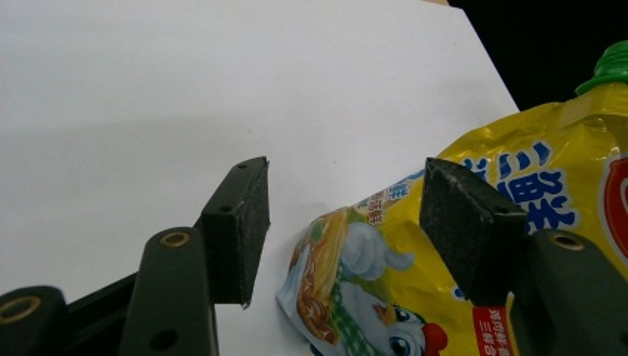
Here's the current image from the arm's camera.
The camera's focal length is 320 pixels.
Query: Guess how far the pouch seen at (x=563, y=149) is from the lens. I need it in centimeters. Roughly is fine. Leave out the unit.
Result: 11
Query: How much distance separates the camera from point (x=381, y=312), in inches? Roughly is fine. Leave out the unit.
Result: 6
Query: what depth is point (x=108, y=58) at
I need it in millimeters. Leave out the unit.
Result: 196
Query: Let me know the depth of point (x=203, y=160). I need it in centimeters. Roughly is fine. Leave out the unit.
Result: 21
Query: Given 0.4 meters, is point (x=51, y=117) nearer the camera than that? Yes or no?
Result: Yes
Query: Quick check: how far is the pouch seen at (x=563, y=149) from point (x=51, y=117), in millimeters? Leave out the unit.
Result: 235
